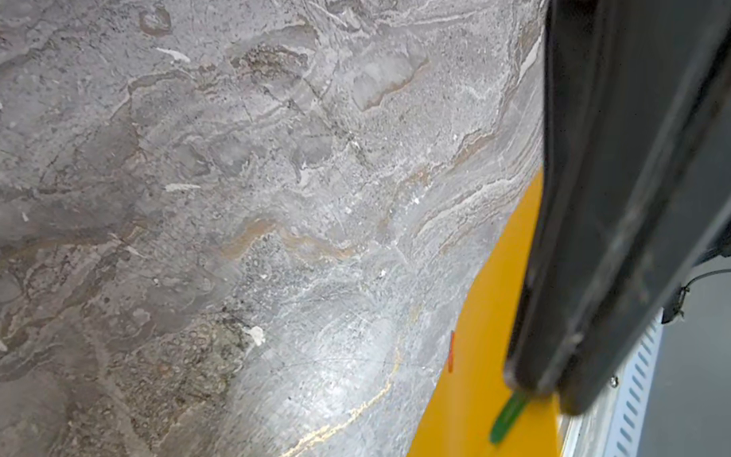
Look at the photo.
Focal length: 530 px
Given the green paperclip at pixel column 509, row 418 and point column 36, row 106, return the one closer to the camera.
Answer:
the green paperclip at pixel column 509, row 418
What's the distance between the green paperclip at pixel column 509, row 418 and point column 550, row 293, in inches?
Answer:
Somewhere around 0.8 in.
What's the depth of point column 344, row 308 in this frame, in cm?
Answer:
26.6 cm or so.
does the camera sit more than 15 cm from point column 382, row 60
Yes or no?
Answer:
yes
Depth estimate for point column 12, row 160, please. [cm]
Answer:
Point column 12, row 160 sits about 21.2 cm away.
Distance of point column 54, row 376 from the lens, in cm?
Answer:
20.1 cm from the camera.
